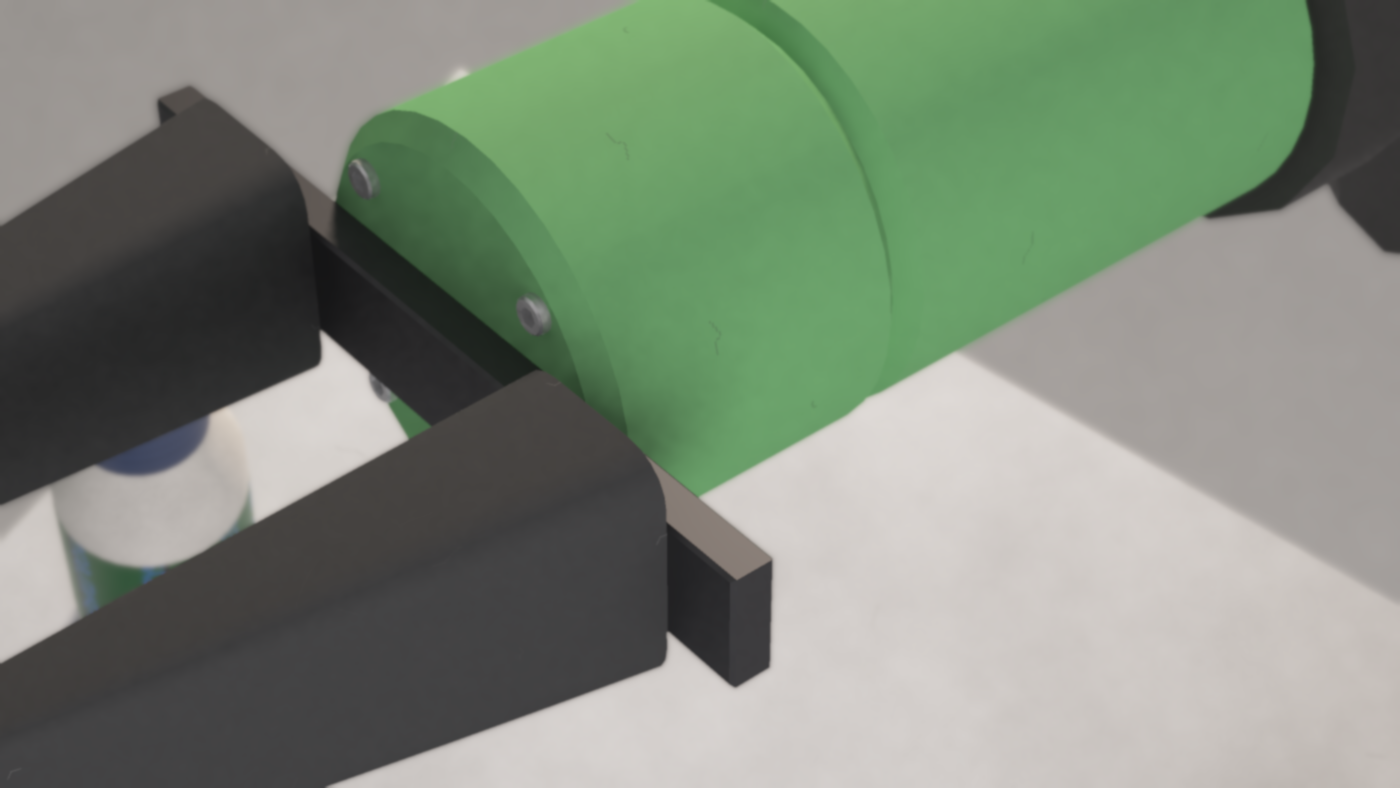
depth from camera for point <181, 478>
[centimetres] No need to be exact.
60
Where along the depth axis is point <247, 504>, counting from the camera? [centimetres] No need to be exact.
63
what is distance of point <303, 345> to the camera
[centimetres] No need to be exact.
35
